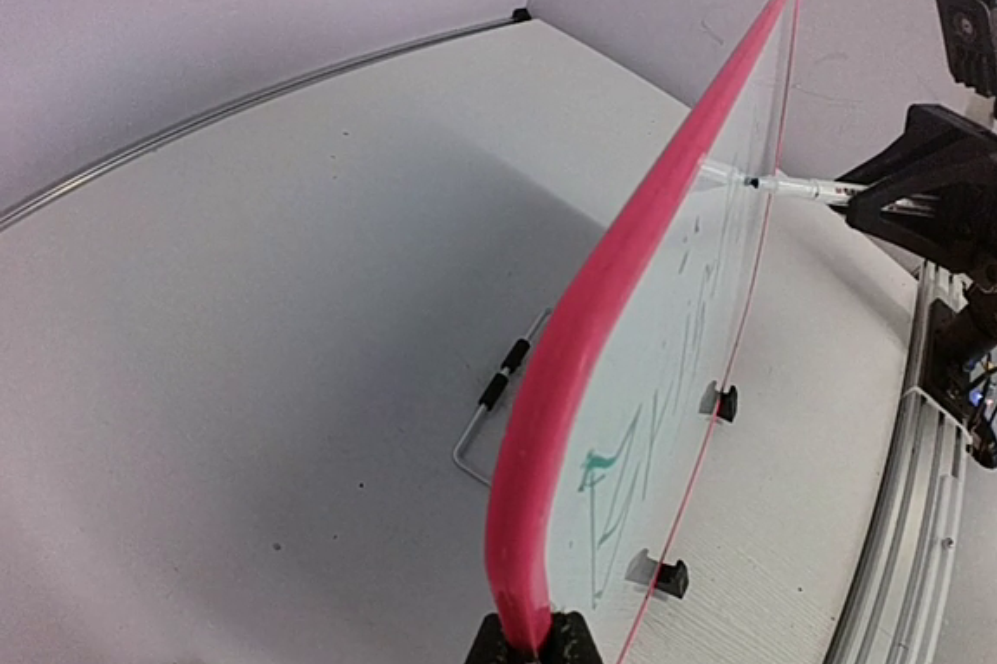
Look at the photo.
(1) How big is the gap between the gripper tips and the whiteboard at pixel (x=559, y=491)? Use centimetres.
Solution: approximately 4.4 cm
